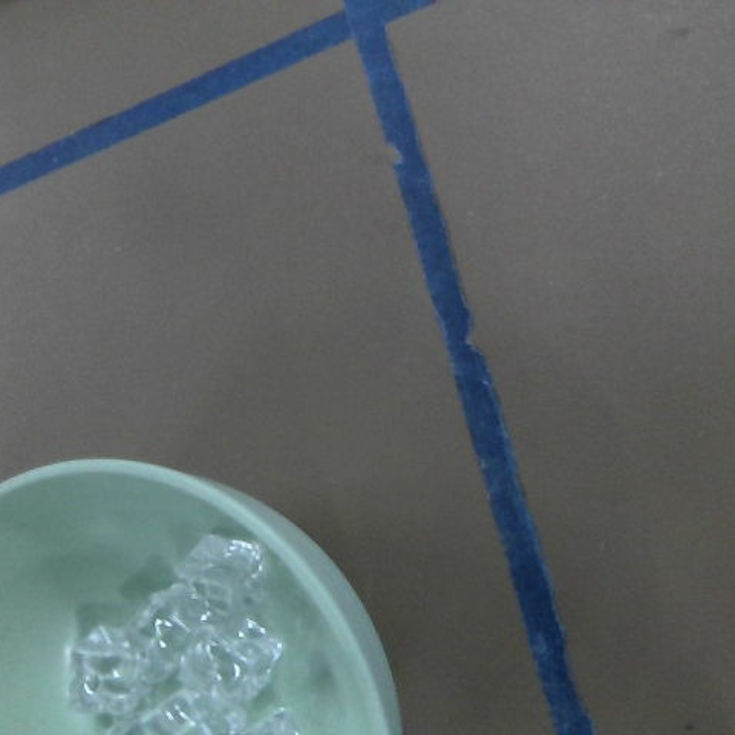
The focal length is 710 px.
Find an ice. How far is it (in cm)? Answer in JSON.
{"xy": [107, 666], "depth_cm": 20.5}
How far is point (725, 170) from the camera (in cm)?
18.3
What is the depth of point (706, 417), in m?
0.179
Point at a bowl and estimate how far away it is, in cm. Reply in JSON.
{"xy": [63, 547], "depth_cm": 19.2}
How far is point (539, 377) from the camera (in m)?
0.190
